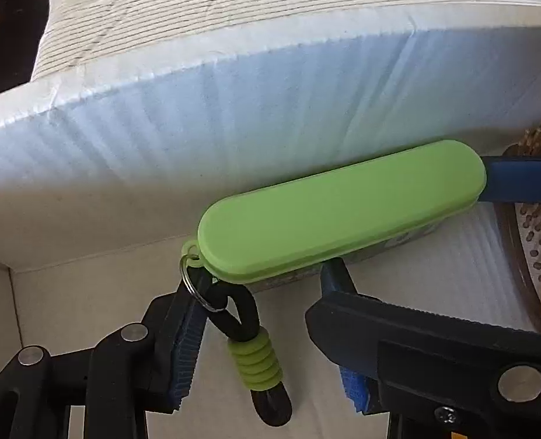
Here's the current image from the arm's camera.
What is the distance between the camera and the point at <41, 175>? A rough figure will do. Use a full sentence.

The camera depth at the point at <41, 175> is 78 mm.

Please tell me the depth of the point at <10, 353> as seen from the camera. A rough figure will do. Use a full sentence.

In this image, the depth of the point at <10, 353> is roughly 119 mm.

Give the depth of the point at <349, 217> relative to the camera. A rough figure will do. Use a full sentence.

The camera depth at the point at <349, 217> is 108 mm.

